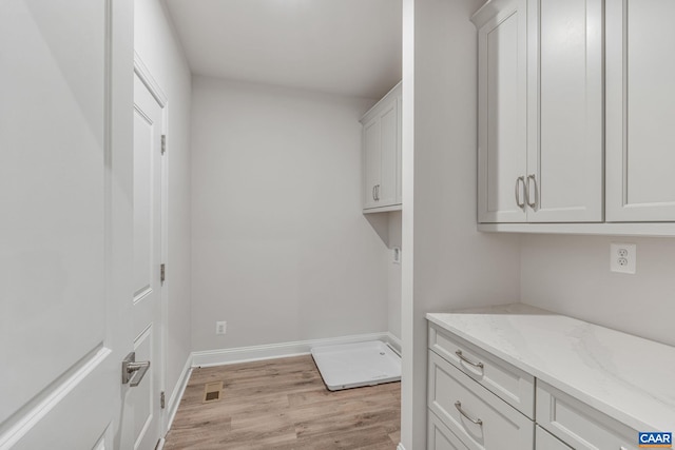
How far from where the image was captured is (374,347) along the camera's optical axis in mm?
3006

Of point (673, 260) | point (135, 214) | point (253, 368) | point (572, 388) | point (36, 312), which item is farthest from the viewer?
point (253, 368)

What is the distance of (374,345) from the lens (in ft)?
9.97

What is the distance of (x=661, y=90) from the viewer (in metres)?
0.89

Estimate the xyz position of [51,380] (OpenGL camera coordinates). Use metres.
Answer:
(-0.49, -0.27, -0.51)

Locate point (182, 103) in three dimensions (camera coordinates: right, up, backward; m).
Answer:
(-1.21, 0.95, -2.32)

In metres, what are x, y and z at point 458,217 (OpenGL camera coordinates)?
(0.64, 0.04, -1.56)

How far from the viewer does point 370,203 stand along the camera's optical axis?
290 cm

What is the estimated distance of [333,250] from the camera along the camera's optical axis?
3049mm

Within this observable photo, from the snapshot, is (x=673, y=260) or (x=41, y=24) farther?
(x=673, y=260)

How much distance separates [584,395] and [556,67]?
1.17m

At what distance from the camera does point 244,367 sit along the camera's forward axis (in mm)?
2693

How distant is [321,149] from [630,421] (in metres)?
2.74

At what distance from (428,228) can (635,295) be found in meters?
0.84

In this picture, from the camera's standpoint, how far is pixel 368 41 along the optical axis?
2.20m

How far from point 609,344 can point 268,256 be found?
245 centimetres

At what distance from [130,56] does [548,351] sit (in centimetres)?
164

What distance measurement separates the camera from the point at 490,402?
1130 mm

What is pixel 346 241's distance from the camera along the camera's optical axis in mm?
3086

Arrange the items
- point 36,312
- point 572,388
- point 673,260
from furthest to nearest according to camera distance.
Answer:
point 673,260
point 572,388
point 36,312

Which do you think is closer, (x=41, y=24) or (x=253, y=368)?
(x=41, y=24)

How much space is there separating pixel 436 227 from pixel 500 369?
68 centimetres

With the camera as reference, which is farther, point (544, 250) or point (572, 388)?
point (544, 250)
